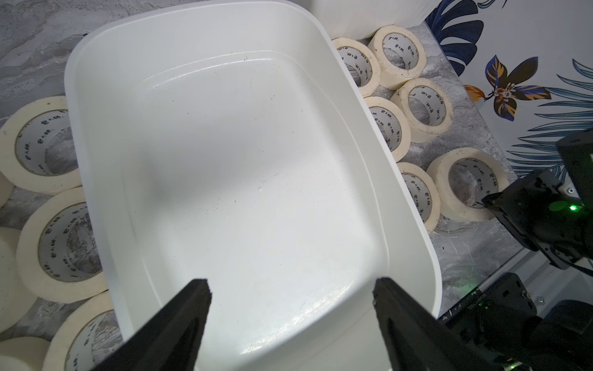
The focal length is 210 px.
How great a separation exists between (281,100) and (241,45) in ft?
0.34

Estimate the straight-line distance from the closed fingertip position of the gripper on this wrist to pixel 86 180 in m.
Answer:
0.23

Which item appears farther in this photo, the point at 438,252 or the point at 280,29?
the point at 438,252

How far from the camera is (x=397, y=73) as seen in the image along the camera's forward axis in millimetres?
384

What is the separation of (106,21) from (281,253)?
444 mm

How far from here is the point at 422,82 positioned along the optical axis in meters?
0.39

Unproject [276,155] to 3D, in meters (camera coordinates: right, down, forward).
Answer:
(-0.025, -0.029, 0.336)

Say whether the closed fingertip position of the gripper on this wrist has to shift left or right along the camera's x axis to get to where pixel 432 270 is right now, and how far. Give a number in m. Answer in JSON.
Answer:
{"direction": "right", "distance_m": 0.170}

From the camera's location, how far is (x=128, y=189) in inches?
9.86

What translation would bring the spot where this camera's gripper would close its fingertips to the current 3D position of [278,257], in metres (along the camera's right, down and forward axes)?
(-0.020, 0.062, 0.203)

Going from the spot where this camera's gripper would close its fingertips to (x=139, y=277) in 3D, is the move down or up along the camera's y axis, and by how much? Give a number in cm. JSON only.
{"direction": "down", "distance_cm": 4.8}

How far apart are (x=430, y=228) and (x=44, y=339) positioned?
20.63 inches

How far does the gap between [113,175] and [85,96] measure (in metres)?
0.09

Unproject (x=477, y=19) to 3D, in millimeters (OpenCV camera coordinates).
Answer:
(415, -322, 462)

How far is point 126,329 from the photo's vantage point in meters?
0.18

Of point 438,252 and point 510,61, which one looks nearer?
point 438,252

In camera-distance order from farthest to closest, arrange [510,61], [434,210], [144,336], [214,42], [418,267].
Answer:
[510,61] > [434,210] > [214,42] > [418,267] > [144,336]

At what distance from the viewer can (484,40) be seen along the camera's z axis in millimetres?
465

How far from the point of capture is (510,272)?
0.37 meters

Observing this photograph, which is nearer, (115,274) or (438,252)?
(115,274)

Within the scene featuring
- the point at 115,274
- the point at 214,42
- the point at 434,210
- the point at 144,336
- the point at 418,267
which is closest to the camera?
the point at 144,336

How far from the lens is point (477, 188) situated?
0.39 metres

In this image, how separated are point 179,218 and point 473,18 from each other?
2.322 feet

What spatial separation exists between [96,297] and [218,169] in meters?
0.19

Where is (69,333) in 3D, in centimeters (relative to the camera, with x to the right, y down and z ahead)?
(-22.6, 15.2, 21.1)

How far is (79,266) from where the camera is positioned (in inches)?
9.98

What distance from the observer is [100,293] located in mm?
224
